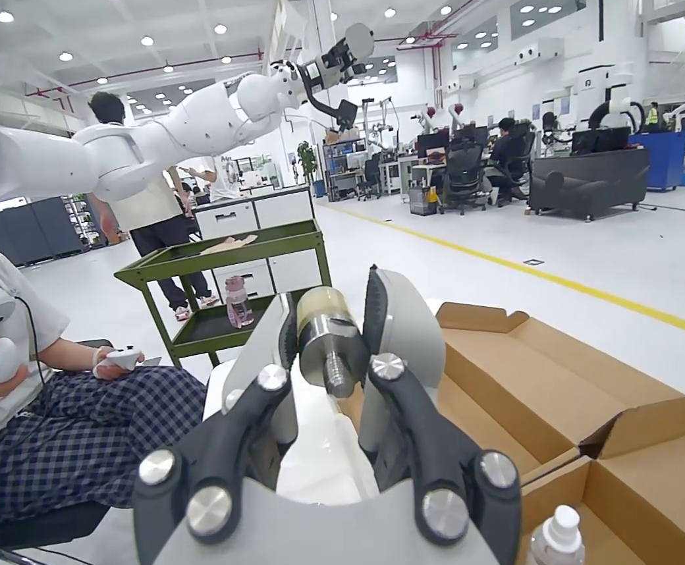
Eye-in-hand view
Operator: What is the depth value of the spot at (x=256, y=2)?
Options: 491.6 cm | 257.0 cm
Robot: 491.6 cm
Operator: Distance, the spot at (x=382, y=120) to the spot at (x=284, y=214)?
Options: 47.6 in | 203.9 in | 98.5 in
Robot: 203.9 in
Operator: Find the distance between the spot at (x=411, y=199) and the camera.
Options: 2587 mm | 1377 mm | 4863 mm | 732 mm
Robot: 4863 mm
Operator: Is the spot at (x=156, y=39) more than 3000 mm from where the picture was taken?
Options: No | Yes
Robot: Yes
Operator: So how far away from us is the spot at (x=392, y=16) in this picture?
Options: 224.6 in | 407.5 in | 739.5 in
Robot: 224.6 in
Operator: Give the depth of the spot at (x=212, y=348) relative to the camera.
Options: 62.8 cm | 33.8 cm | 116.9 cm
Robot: 116.9 cm
